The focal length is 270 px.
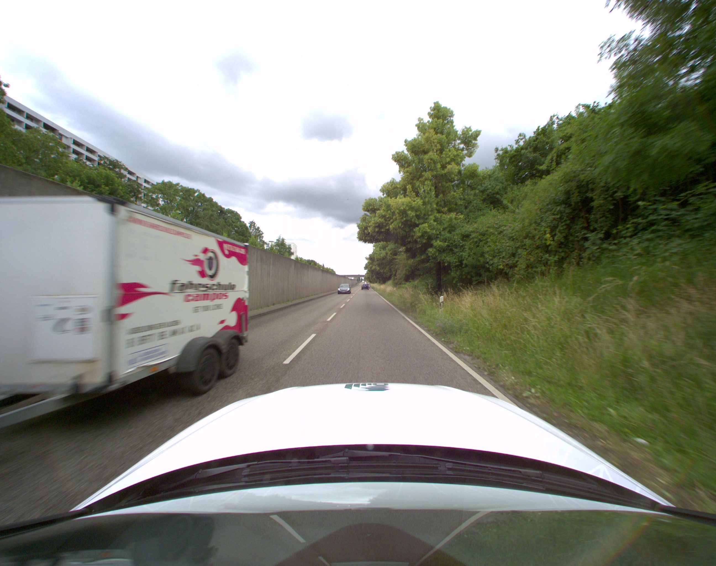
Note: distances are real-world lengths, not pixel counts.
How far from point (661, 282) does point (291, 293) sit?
19368mm

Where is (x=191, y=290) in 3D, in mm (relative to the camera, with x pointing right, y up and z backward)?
(-2483, -137, -3879)

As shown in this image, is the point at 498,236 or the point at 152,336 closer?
the point at 152,336

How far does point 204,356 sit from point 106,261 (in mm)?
1779

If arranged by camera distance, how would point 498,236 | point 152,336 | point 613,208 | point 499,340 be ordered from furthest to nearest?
point 498,236 → point 613,208 → point 499,340 → point 152,336

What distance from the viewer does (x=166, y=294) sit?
3396 mm

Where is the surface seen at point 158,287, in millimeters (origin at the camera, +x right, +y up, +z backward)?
(-2612, -81, -3415)

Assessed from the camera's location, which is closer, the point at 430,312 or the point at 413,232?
the point at 430,312

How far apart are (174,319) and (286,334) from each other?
4.79m

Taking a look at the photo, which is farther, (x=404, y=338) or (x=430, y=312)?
(x=430, y=312)

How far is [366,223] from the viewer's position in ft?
52.2

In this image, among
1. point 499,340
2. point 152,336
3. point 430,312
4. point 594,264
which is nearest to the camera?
point 152,336

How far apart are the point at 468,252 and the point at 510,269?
10.6 ft

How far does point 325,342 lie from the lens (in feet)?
23.0

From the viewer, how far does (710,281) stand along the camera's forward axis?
13.3 feet

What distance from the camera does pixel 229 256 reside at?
4.95m

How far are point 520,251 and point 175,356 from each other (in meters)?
9.26

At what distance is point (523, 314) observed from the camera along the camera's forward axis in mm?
6157

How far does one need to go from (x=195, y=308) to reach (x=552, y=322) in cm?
608

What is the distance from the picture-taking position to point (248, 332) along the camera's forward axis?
521cm

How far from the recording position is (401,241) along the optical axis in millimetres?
14874

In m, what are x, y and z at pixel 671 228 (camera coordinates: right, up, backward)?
(7.04, 1.20, -6.11)

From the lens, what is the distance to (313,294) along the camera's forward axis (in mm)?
30798
